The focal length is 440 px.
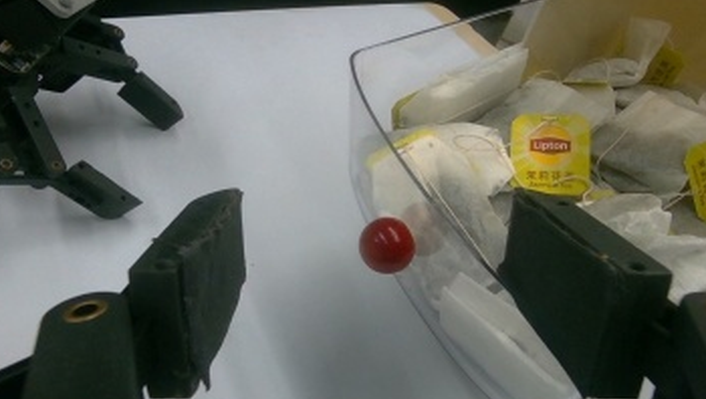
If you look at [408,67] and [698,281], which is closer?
[698,281]

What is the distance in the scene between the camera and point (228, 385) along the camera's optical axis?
207 mm

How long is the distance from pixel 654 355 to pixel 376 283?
19.7 centimetres

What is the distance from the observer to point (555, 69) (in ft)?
0.657

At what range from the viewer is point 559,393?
0.093m

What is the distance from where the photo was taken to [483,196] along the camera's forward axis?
0.508 feet

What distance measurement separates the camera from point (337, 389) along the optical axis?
0.217 m

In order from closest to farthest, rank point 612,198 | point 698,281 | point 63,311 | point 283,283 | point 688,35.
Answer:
point 63,311, point 698,281, point 612,198, point 688,35, point 283,283

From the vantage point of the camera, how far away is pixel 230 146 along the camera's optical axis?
0.310 m

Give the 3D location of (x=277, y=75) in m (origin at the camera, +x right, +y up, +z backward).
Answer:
(-0.067, 0.109, -0.378)

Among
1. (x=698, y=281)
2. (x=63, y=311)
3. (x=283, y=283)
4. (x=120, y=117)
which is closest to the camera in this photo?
(x=63, y=311)

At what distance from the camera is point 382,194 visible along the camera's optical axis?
0.491 ft

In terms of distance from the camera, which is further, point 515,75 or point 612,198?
point 515,75

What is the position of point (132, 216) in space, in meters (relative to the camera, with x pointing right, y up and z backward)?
(-0.132, -0.010, -0.254)

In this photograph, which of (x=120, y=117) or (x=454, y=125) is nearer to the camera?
(x=454, y=125)

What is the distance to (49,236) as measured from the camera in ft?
0.769

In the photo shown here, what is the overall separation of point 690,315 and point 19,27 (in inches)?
10.12

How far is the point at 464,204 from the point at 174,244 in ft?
0.337

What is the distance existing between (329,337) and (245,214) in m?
0.094

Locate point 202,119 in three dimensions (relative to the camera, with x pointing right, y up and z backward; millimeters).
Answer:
(-113, 60, -322)

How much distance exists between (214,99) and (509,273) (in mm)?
296

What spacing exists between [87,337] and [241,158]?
0.837ft

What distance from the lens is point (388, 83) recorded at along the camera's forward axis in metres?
0.166
